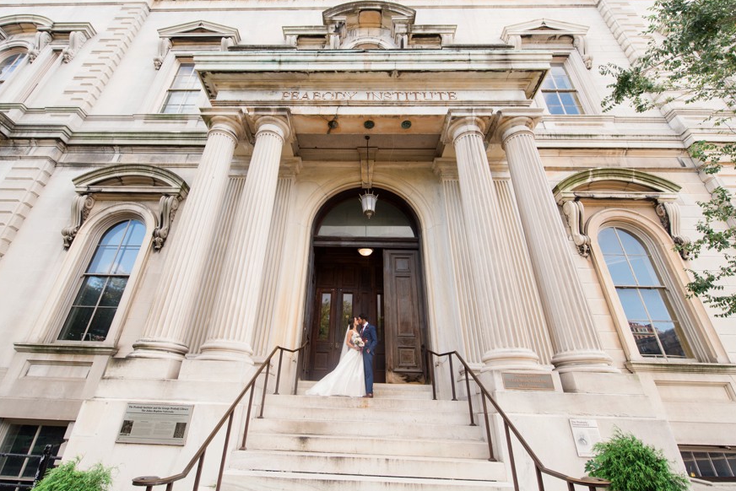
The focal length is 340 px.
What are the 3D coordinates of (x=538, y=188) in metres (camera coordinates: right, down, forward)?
(2.94, -1.00, 6.11)

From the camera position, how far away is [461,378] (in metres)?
6.09

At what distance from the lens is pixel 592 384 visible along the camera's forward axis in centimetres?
474

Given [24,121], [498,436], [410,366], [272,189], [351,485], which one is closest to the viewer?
[351,485]

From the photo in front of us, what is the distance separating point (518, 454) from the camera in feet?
13.7

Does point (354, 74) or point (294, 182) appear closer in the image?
point (354, 74)

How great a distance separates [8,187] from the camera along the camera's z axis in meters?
7.77

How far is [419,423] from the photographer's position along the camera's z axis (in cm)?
498

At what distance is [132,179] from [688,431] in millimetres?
12126

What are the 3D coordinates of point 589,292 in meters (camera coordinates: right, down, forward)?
(4.50, 0.95, 7.26)

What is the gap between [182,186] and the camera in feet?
25.8

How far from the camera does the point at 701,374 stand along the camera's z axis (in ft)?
21.2

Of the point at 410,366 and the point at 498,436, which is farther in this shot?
the point at 410,366

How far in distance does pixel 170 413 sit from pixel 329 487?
2.24 metres

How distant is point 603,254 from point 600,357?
12.1ft

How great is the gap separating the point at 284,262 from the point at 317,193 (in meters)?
2.02

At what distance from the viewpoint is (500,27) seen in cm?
1163

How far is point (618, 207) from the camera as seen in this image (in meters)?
8.11

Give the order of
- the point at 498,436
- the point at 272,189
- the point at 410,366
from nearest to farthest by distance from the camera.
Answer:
the point at 498,436 < the point at 272,189 < the point at 410,366

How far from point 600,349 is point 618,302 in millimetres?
2659

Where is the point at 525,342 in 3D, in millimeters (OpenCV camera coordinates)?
(2245, 1384, 5078)

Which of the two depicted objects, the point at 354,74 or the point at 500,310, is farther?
the point at 354,74

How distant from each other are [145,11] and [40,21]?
3.26m
